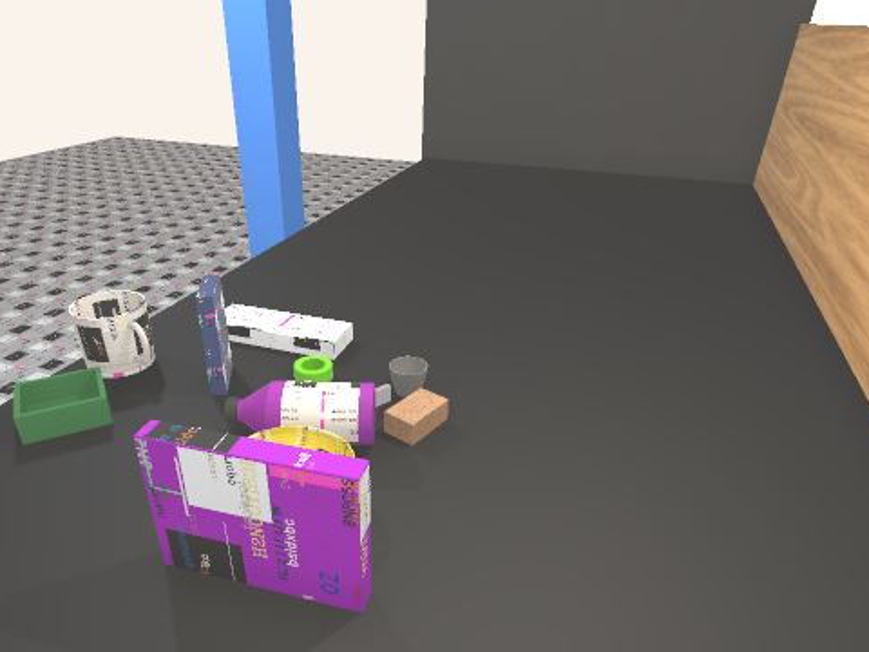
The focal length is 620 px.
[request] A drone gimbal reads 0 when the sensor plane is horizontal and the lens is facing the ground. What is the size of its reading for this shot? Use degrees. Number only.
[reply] 64
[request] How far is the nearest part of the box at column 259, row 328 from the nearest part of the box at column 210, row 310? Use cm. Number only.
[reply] 6.3
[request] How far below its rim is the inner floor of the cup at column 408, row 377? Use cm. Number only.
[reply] 3.1
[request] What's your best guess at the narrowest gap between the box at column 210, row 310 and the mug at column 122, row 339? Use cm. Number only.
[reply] 7.6
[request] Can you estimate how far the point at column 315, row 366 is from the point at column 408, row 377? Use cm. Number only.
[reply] 14.5
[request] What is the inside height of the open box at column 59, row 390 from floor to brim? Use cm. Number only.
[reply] 3.0
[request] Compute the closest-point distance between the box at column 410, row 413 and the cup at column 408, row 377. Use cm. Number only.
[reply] 1.7
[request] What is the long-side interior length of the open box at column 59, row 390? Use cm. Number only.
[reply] 8.2
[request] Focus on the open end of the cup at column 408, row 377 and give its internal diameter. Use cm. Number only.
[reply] 4.6
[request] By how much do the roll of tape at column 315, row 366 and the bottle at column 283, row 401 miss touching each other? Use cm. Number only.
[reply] 7.7
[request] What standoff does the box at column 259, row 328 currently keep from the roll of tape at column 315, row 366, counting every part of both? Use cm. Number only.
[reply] 2.7
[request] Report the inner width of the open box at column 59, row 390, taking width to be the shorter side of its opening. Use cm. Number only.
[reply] 7.0
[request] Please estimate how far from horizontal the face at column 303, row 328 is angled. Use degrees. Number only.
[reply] 2
